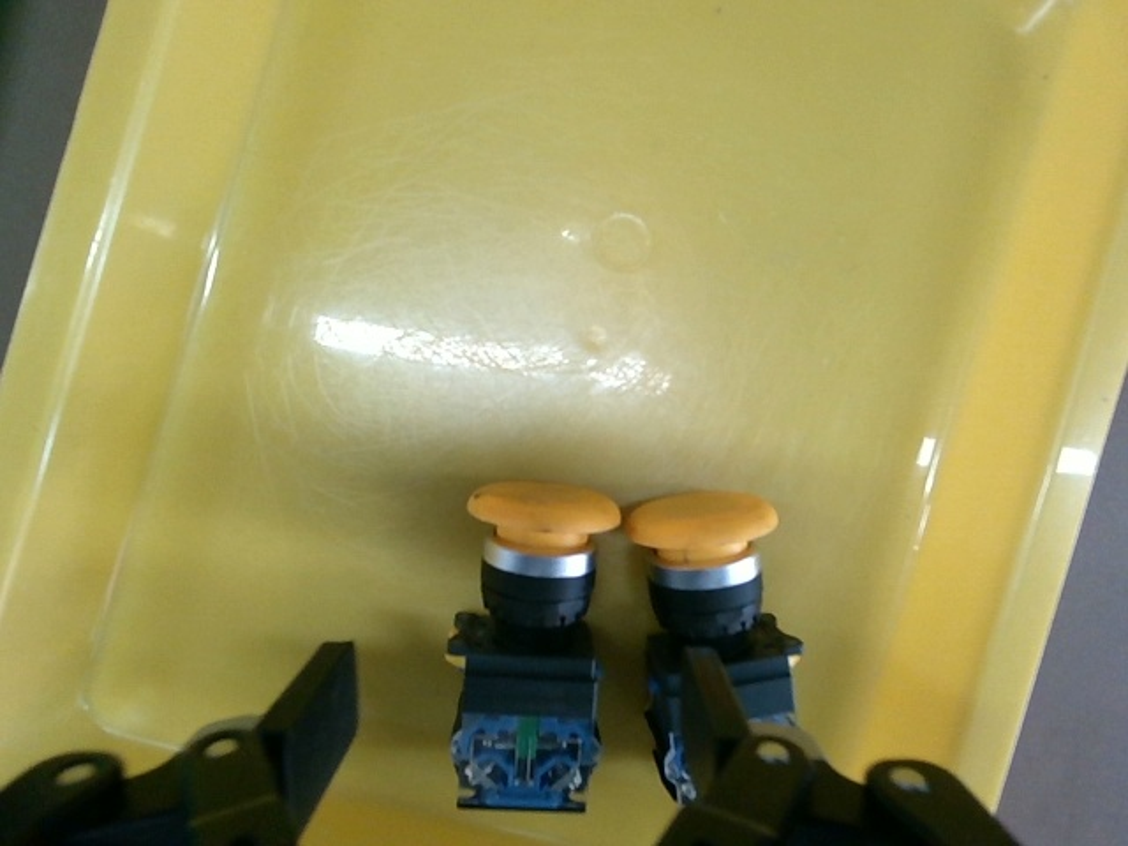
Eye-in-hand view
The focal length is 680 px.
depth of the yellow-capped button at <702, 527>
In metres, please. That's 0.170 metres.
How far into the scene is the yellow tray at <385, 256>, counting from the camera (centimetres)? That's 18.8 centimetres.
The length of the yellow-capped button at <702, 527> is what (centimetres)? About 3.7 centimetres.
